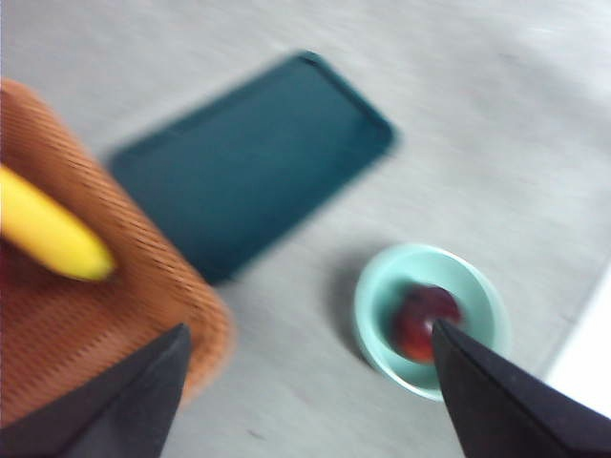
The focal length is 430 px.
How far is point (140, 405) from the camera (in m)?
0.094
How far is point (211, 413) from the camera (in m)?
0.327
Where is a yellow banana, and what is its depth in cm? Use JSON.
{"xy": [36, 224], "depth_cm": 30.5}
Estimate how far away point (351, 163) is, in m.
0.449
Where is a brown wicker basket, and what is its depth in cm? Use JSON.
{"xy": [69, 329], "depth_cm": 31.8}
